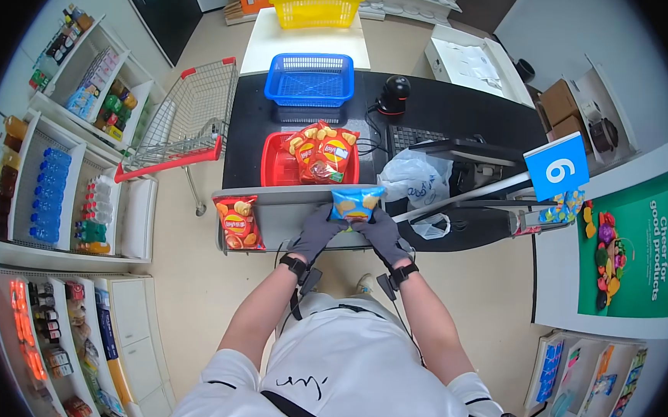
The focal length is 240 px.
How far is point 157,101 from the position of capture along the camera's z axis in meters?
1.45

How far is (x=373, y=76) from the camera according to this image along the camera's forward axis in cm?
87.3

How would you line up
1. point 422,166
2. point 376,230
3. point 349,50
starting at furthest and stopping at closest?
point 349,50
point 422,166
point 376,230

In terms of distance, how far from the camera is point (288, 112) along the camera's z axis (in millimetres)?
804

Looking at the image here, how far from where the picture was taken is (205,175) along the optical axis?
1440mm

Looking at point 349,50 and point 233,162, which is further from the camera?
point 349,50

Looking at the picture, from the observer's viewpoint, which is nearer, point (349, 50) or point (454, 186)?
point (454, 186)

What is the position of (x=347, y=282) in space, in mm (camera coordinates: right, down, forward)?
(85, 473, 1452)

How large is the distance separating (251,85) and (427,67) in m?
1.18

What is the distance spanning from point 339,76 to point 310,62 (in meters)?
0.13

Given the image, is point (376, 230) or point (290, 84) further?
point (290, 84)

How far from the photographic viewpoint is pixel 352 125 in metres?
0.81

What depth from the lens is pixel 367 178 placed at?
80.5 centimetres

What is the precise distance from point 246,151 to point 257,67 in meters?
0.39

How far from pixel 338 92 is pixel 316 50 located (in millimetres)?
267

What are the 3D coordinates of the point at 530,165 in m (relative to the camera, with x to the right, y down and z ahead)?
(0.431, -0.101, 0.382)

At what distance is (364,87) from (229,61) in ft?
2.72

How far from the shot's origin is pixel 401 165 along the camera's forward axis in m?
0.69

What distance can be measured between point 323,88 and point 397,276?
70.7 cm

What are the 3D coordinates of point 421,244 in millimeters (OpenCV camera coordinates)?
(304, 121, 773)

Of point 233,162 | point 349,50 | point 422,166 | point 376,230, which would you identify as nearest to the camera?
point 376,230

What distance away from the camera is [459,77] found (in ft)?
3.54

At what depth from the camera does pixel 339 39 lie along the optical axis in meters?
0.88
